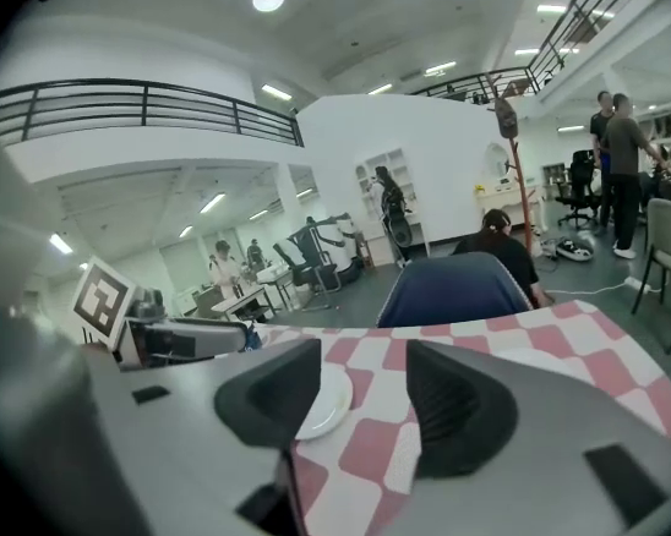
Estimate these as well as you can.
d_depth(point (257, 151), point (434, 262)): 7.1 feet
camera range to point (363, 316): 6.3 feet
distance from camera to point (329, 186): 11.9 feet
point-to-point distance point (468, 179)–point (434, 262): 10.1 feet
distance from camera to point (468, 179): 7.9 feet
